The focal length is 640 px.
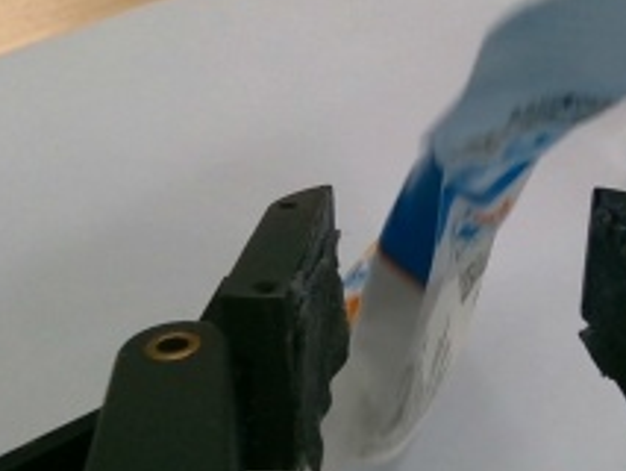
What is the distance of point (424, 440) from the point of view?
0.223m

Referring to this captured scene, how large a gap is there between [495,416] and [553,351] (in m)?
0.041

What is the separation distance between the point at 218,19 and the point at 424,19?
118 millimetres

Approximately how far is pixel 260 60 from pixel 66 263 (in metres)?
0.140

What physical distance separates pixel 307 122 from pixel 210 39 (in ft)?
0.225

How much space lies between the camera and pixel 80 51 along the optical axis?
12.09 inches

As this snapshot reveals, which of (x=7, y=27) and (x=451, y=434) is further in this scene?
(x=7, y=27)

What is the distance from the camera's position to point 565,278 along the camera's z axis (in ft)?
0.898

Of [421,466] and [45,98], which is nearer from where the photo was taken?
[421,466]

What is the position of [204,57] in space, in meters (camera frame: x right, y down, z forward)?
(-0.051, -0.086, 0.318)

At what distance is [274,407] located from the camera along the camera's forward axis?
3.08 inches

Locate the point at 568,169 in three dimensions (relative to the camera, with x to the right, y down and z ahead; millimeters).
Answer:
(132, -34, 314)

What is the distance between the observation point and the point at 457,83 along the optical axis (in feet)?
1.108

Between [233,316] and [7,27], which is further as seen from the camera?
[7,27]

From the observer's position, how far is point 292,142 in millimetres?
294

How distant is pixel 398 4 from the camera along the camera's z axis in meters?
0.370

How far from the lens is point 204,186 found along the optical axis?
273 mm

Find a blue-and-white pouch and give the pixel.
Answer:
(468,242)
